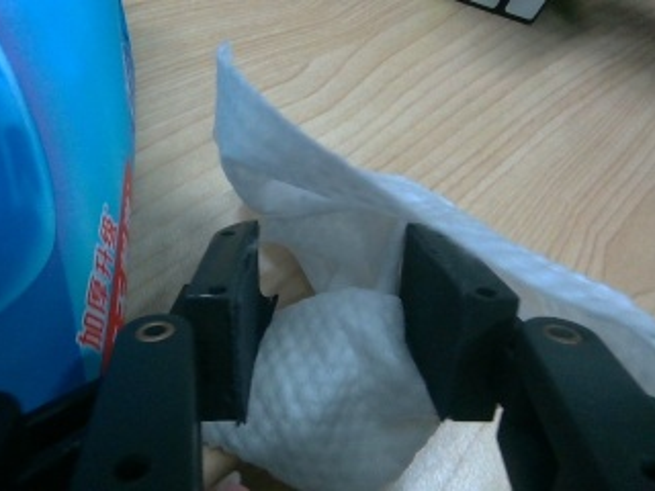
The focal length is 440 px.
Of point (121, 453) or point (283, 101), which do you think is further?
point (283, 101)

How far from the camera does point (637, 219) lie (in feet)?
0.559

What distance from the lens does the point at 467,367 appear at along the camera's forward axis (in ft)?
0.243

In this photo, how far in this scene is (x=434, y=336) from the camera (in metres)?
0.081

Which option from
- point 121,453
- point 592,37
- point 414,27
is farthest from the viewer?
point 592,37

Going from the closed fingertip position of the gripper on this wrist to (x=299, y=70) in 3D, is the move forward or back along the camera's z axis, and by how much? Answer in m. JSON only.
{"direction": "forward", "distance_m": 0.050}

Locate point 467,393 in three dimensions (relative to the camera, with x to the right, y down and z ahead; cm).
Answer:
(2.3, 2.5, 7.5)

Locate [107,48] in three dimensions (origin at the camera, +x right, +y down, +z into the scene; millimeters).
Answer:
(-44, -39, 84)

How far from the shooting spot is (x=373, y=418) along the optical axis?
0.281 ft

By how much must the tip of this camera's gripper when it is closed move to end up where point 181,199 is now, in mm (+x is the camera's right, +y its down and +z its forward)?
(-42, -20, 10)

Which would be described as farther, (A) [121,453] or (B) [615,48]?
(B) [615,48]

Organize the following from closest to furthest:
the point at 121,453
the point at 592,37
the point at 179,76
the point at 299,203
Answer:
the point at 121,453, the point at 299,203, the point at 179,76, the point at 592,37

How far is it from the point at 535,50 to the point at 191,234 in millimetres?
184

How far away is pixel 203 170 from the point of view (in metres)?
0.130

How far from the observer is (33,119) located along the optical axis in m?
0.062

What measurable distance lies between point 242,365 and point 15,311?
1.39 inches

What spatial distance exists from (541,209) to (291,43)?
0.110m

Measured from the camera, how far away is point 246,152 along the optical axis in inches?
3.99

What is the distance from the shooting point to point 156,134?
13.2 centimetres

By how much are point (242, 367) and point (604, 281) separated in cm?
12.9

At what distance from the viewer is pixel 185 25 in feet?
0.524

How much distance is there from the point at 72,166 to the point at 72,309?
0.024 metres

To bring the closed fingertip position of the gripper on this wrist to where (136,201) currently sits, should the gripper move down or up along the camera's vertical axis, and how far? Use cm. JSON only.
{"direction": "up", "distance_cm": 1.9}

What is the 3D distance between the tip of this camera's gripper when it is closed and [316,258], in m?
0.009

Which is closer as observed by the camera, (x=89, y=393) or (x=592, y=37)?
(x=89, y=393)

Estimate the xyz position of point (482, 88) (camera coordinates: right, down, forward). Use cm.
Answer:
(6.2, -6.4, 18.6)

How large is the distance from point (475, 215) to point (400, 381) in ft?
0.266
